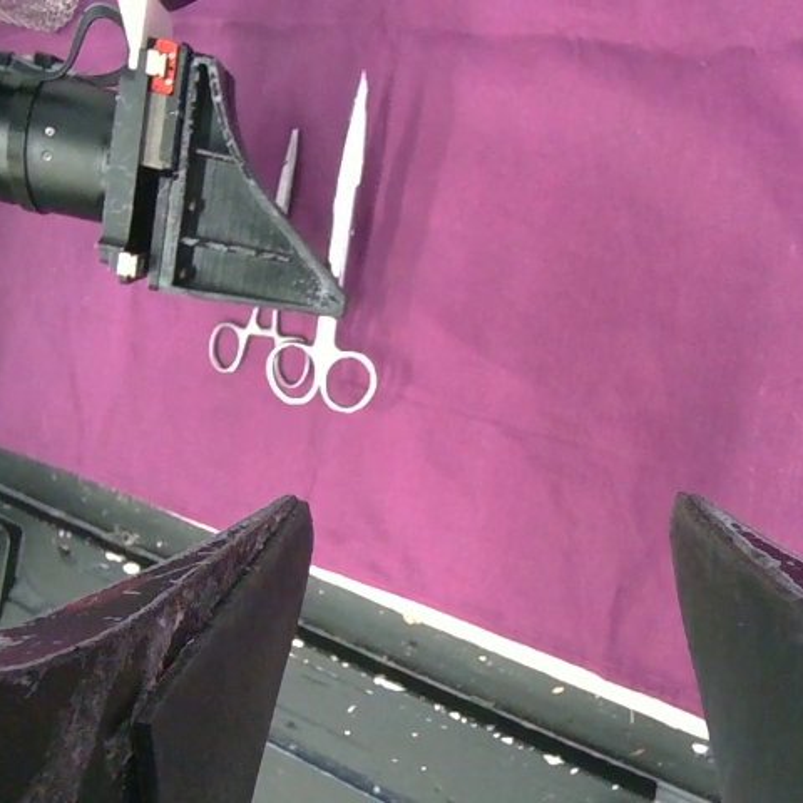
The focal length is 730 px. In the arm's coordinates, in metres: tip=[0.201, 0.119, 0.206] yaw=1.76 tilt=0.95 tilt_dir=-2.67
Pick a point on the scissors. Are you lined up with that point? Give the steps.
Scissors: at (323, 355)
Where the gripper would land, going straight down: (649, 462)
Error right in the image: about -0.175 m
Error up in the image: about 0.054 m
Image right, in the arm's axes = (cos(yaw), sin(yaw)) = (cos(1.76), sin(1.76)) = (-0.188, 0.982)
Image up, in the arm's axes = (-sin(yaw), cos(yaw)) = (-0.982, -0.188)
Move = error right * image right + error up * image up = -0.175 * (-0.188, 0.982) + 0.054 * (-0.982, -0.188) = (-0.020, -0.182) m
Goal = tip + move = (0.201, 0.119) + (-0.020, -0.182) = (0.181, -0.063) m
Length of the move = sqrt((-0.020)^2 + (-0.182)^2) = 0.183 m
Lined up (within 0.02 m)? 0.183 >= 0.02, so no
